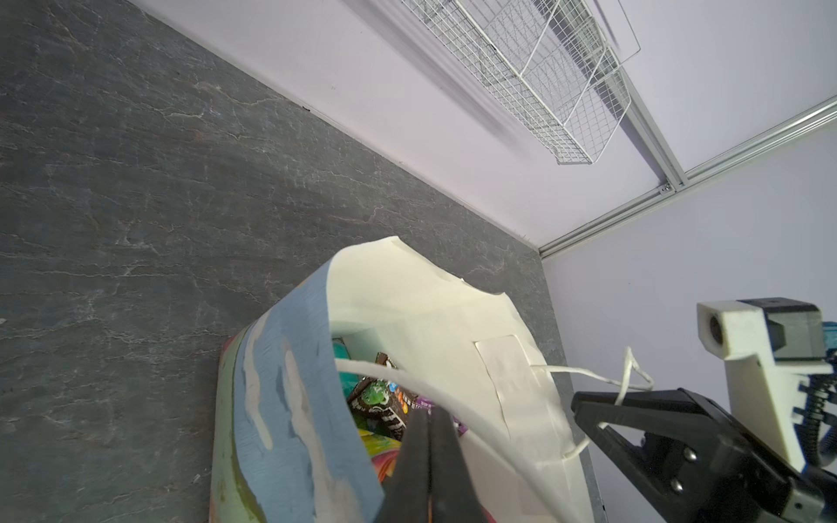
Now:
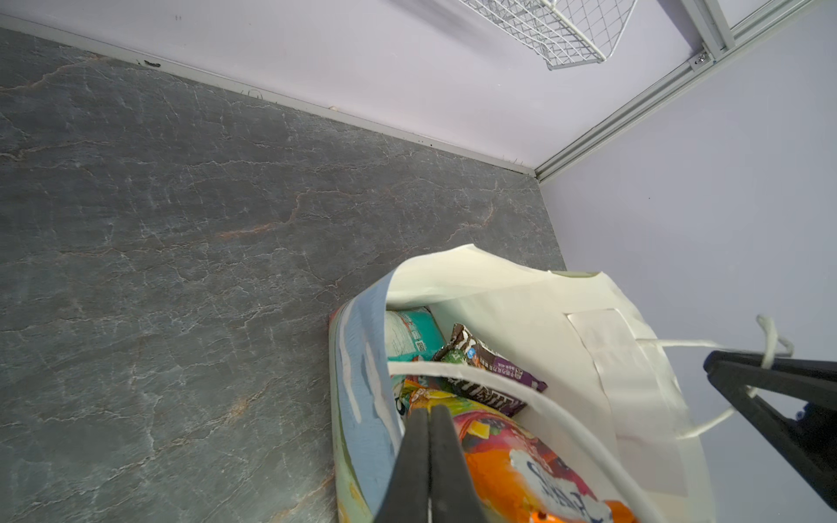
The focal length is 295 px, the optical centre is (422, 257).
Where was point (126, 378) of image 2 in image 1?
[263, 278]
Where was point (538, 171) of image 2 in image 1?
[541, 250]
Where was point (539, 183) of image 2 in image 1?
[541, 259]
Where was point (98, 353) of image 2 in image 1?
[252, 257]
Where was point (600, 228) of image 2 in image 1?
[589, 302]
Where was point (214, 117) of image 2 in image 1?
[335, 146]
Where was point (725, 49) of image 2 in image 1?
[682, 184]
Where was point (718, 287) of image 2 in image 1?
[682, 361]
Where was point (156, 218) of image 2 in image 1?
[295, 192]
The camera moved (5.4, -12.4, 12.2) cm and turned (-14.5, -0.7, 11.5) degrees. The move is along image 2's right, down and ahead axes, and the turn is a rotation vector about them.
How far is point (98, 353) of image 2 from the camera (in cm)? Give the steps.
In image 1: (252, 257)
Lens distortion: small
With the camera's turn undone = (252, 257) rotated by (14.5, 0.7, -11.5) degrees = (250, 216)
Disparity in x = 250 - 98 = 152 px
Pixels from centre = 250 - 422 = -172 px
Depth = (focal length * move right - pixels from centre * move ahead) / disparity = (295 * 5.4 - (-172) * 12.2) / 152 = (1593 - (-2098.4)) / 152 = 3691.4 / 152 = 24.3 cm
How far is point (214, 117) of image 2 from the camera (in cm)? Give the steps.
In image 1: (335, 146)
Lens distortion: small, but non-square pixels can throw off triangulation
Estimated depth ≈ 35.6 cm
